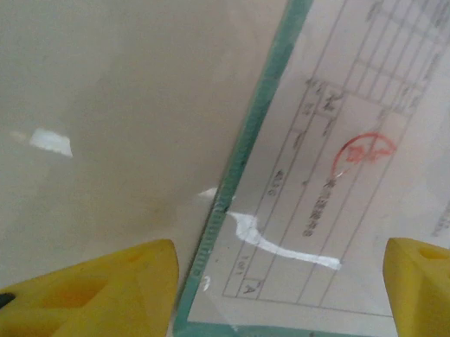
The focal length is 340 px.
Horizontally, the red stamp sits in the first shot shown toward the right.
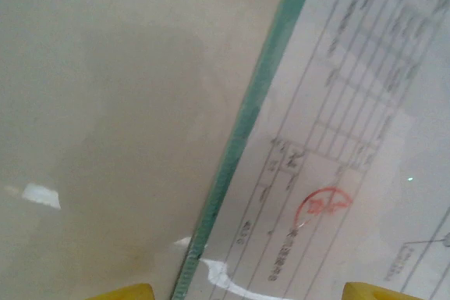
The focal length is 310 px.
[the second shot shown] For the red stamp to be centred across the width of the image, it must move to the left.
